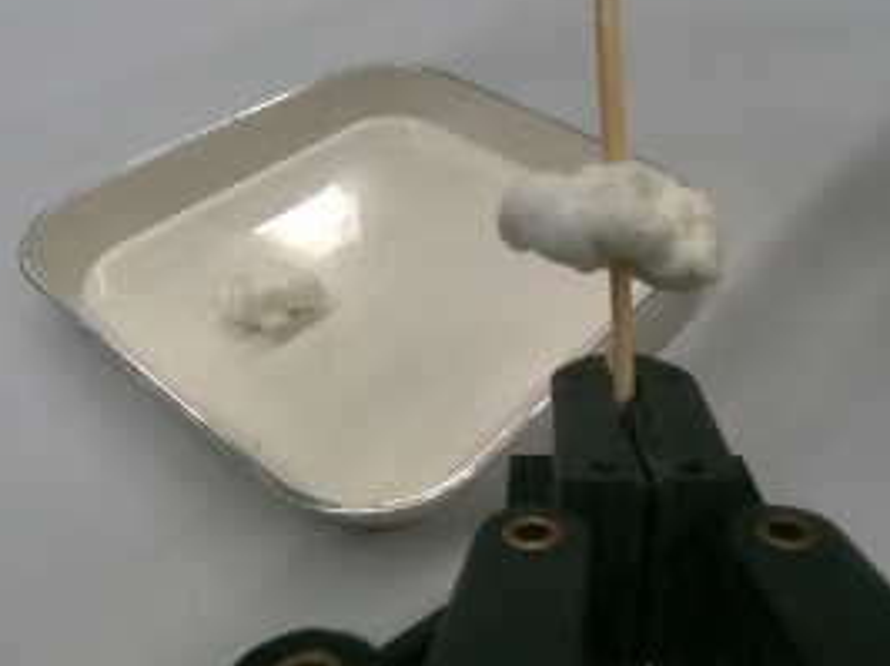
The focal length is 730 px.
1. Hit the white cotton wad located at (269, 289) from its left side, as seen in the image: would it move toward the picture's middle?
Yes
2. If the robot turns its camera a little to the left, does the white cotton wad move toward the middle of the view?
Yes
